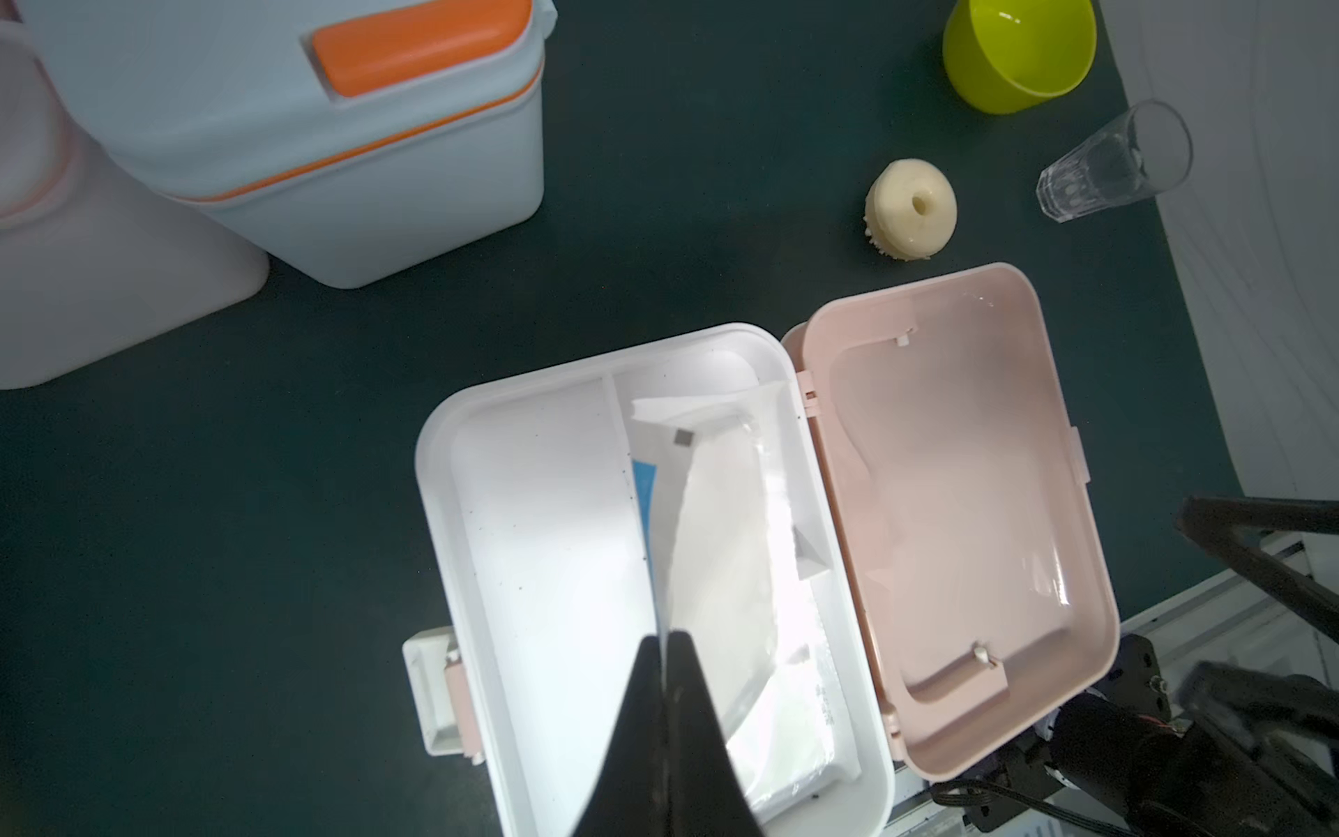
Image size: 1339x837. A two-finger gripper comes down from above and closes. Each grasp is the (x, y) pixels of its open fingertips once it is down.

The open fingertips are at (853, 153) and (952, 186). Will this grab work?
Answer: No

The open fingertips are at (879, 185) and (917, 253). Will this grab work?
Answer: No

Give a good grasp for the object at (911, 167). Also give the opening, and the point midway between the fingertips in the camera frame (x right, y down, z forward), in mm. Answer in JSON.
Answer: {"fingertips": [[868, 165], [928, 272]], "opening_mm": 90, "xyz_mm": [183, -136, 362]}

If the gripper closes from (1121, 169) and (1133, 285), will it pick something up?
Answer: No

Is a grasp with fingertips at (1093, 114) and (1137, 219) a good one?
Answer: Yes

